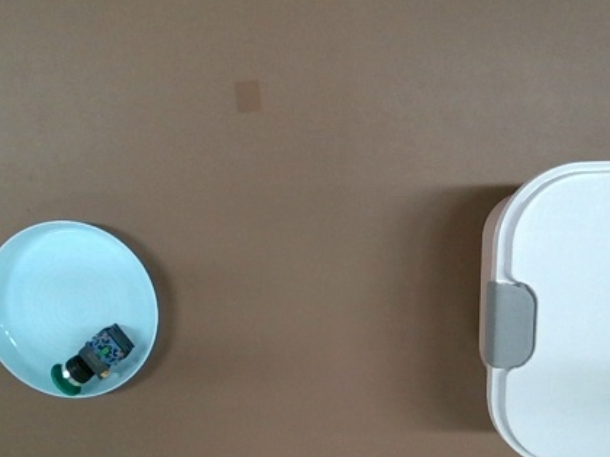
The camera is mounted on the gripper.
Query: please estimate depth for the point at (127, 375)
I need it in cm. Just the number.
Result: 56.5
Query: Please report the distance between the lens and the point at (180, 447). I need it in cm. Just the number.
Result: 59.2
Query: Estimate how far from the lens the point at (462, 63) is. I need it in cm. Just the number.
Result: 54.7
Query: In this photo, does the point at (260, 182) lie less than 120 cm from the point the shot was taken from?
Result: yes
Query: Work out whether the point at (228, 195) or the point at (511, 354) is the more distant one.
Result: point at (228, 195)
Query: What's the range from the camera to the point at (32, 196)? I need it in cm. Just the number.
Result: 57.5
